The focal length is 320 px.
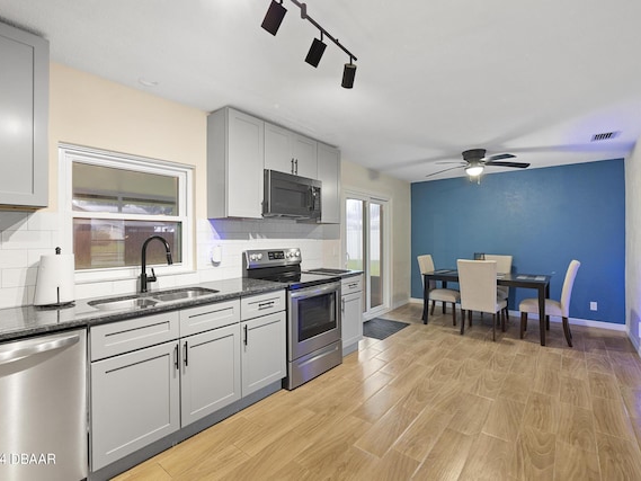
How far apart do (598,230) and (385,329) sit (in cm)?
341

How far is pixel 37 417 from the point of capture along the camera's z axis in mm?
1567

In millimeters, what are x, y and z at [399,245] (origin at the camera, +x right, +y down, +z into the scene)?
(1489, 87, 6034)

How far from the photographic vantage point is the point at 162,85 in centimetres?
245

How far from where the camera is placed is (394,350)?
376cm

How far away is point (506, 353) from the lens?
12.0ft

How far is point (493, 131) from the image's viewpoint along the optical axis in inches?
135

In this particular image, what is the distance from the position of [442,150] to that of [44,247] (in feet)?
13.5

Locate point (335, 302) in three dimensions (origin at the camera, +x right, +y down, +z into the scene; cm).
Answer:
(16, 65, 338)

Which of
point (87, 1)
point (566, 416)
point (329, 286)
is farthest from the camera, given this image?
point (329, 286)

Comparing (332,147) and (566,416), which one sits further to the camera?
(332,147)

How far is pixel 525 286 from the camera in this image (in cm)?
403

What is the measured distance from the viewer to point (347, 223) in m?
4.93

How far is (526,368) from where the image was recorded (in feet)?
10.5

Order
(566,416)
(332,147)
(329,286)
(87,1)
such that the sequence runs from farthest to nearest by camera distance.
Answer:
(332,147) > (329,286) > (566,416) > (87,1)

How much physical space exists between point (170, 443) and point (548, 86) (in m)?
3.66

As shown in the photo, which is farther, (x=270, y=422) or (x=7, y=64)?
(x=270, y=422)

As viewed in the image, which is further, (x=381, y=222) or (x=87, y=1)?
(x=381, y=222)

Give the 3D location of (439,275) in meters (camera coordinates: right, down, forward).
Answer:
(1.79, 0.52, 4.79)

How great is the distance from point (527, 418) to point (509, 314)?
3.33 m

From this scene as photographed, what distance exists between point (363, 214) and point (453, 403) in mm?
3244

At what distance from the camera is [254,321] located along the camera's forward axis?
2.58m

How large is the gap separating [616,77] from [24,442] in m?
4.14
